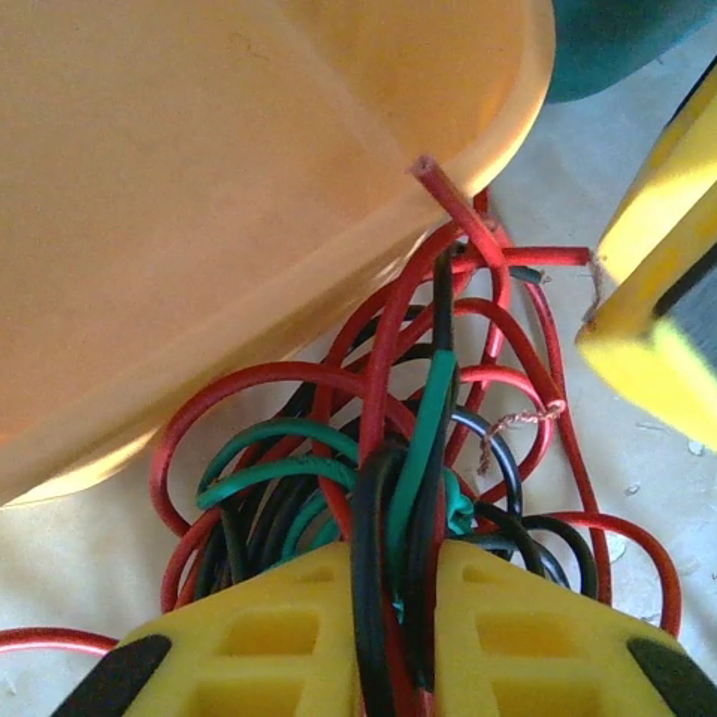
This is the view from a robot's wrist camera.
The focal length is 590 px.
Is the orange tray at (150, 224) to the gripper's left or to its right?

left

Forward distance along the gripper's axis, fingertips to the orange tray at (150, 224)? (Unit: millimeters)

74

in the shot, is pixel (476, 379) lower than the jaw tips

no

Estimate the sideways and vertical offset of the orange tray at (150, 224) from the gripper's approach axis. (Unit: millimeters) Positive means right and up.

(-61, 40)

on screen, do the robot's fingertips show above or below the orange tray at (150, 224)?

below

